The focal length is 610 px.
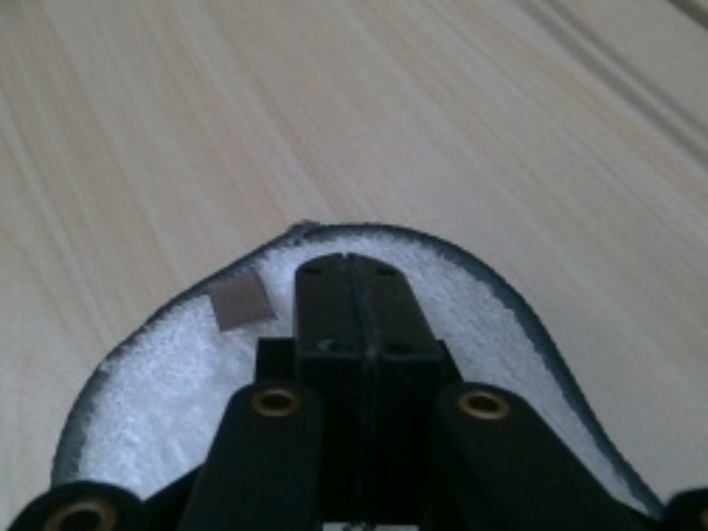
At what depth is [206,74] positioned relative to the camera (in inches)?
6.83

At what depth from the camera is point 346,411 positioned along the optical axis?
77 mm

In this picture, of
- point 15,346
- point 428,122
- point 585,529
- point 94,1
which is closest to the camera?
point 585,529

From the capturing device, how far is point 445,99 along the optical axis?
0.167m

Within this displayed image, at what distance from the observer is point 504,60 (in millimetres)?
173

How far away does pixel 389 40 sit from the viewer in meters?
0.178

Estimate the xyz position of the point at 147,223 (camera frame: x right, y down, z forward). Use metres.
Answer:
(-0.052, -0.011, 0.150)

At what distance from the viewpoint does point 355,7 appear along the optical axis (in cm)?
18.5

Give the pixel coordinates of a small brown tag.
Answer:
[240,302]

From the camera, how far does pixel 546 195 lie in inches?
5.99

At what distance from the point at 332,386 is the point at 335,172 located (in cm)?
8.8

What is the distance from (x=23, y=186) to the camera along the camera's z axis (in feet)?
0.511

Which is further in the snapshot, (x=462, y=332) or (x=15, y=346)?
(x=15, y=346)

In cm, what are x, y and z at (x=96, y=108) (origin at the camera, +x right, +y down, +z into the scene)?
(-7.5, -4.6, 16.9)

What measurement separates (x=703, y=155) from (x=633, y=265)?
0.122 ft

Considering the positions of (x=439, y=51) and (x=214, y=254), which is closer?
(x=214, y=254)

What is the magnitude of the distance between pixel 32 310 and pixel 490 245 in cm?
10.9

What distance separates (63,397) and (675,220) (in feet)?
0.472
